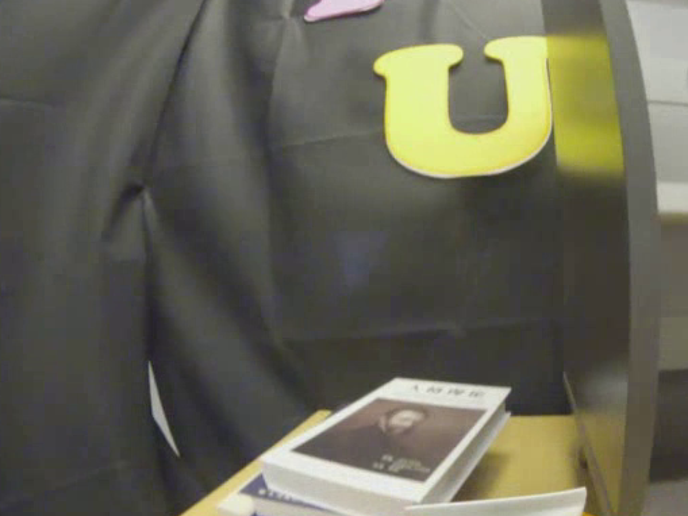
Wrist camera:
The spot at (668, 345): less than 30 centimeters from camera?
No.
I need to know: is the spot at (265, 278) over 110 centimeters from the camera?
No.
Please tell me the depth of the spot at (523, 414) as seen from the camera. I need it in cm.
Roughly 63.4 centimeters.
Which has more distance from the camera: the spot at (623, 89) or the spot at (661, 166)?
The spot at (661, 166) is further.
